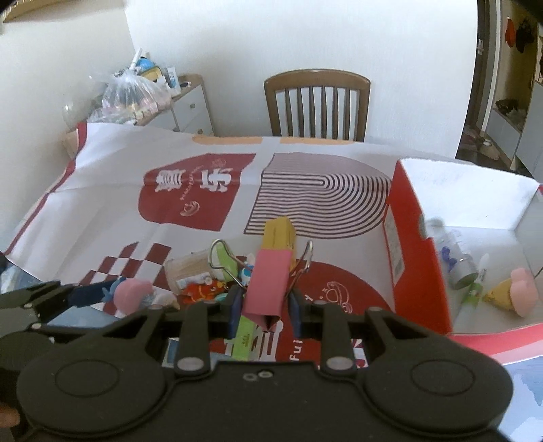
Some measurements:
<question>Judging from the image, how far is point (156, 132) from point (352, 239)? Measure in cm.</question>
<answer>Around 61.4 centimeters.</answer>
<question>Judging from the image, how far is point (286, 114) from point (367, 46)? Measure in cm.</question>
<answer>Around 49.2 centimeters.</answer>
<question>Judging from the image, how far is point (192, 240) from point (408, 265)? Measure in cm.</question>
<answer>Around 28.5 centimeters.</answer>
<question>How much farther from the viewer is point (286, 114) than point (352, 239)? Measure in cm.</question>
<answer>Around 73.4 centimeters.</answer>
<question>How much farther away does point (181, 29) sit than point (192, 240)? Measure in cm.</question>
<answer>Around 48.8 centimeters.</answer>
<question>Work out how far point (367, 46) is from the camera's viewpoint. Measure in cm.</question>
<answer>Around 77.6 centimeters.</answer>
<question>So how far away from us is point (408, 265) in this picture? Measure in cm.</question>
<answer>Around 22.7 centimeters.</answer>
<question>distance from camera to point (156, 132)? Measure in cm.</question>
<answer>Around 64.3 centimeters.</answer>
